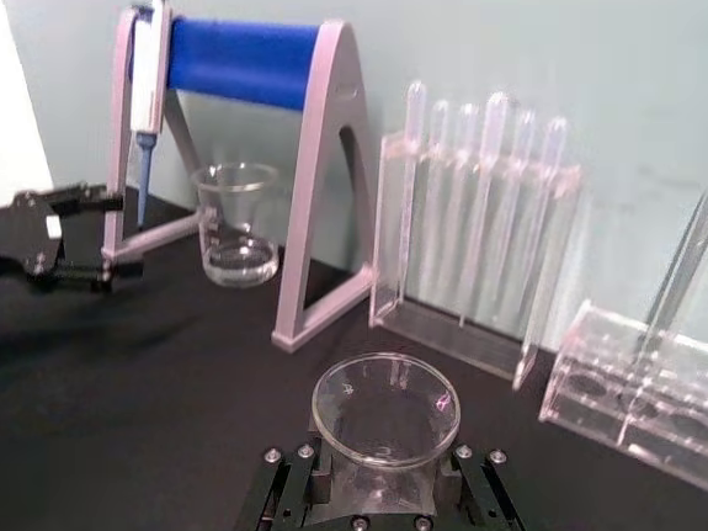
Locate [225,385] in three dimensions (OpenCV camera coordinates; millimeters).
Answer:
(-105, 98, 399)

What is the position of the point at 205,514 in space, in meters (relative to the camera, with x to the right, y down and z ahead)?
(-0.092, 0.153, 0.299)

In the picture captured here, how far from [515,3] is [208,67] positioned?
0.895 feet

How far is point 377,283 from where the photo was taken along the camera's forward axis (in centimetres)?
46.8

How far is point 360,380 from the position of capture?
0.164 metres

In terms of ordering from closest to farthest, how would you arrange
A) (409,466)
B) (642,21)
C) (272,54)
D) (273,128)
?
(409,466) → (642,21) → (272,54) → (273,128)

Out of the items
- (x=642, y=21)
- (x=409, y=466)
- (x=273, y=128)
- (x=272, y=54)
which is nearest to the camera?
(x=409, y=466)

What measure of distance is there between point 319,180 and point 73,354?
264 mm

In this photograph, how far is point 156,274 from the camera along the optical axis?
0.551 m

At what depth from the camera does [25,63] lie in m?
0.873

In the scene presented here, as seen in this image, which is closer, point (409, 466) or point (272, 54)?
point (409, 466)

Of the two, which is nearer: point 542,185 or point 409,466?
point 409,466

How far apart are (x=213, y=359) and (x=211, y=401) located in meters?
0.050

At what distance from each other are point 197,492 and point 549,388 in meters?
0.260

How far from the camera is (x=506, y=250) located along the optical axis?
43.9 cm

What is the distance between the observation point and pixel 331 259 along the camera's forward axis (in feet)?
1.931

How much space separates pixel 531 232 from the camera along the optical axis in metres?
0.417

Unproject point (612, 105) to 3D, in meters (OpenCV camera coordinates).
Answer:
(0.191, -0.118, 0.352)

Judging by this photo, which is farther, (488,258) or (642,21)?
(488,258)

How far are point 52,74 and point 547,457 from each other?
0.941m

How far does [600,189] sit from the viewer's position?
1.244 ft

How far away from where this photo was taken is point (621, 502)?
31.5 cm

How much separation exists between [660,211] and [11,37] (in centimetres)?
104.5
